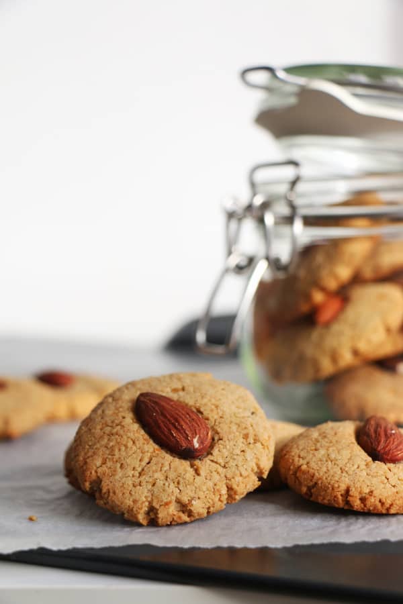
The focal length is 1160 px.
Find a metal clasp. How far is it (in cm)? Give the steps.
Pixel: (248, 260)
Edge pixels: (211, 354), (291, 160)
Span in pixels = √((291 - 211)² + (354 - 160)²) = 210 px
Physical span ≈ 6.7 cm
Distance from the camera = focal length · physical span / span in pixels = 1160 · 6.7 / 210 = 37.0 cm
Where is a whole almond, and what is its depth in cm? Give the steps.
Pixel: (173, 425)
Edge pixels: (137, 398), (207, 449)
Span in pixels = √((207 - 137)² + (449 - 398)²) = 87 px
Physical span ≈ 2.2 cm
Distance from the camera = focal length · physical span / span in pixels = 1160 · 2.2 / 87 = 29.3 cm
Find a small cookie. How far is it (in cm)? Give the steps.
Pixel: (160, 470)
Edge pixels: (65, 468), (273, 437)
Span in pixels = √((273 - 65)² + (468 - 437)²) = 210 px
Physical span ≈ 5.2 cm
Distance from the camera = focal length · physical span / span in pixels = 1160 · 5.2 / 210 = 28.7 cm
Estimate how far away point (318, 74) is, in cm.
36.2
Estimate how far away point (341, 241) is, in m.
0.38
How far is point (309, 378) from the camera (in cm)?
37.1
